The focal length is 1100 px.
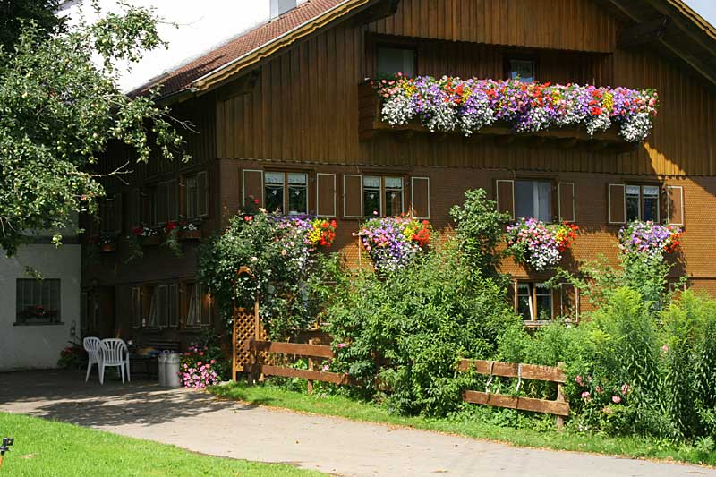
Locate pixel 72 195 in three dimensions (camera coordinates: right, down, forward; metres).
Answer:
(-4.41, -0.66, 16.95)

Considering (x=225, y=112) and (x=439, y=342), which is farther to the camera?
(x=225, y=112)

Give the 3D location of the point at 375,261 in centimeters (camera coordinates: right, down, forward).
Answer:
(40, 53, 2489)

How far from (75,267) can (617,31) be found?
16081 mm

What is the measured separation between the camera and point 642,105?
2666 cm

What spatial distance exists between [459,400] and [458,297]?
1.80 m

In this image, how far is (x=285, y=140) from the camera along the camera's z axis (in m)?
24.6

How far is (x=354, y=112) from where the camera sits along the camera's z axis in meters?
25.4

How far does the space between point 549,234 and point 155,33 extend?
11.4 meters

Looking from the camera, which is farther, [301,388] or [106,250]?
[106,250]

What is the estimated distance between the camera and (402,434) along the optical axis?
15.6 metres

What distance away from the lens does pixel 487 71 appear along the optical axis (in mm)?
27578

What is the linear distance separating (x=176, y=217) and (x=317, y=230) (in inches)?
148

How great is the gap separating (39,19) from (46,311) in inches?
402

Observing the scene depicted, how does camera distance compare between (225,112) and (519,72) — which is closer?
(225,112)

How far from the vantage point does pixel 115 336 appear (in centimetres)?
2920

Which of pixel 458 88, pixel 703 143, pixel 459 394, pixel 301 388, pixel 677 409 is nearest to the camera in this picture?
pixel 677 409

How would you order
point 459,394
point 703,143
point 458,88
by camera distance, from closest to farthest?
point 459,394
point 458,88
point 703,143

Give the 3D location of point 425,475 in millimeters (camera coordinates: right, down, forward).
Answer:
(744, 2613, 12102)

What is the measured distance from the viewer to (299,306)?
23141 mm

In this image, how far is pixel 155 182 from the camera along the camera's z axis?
26953 mm

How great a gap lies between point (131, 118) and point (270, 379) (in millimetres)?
6193

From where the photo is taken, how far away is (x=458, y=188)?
1047 inches
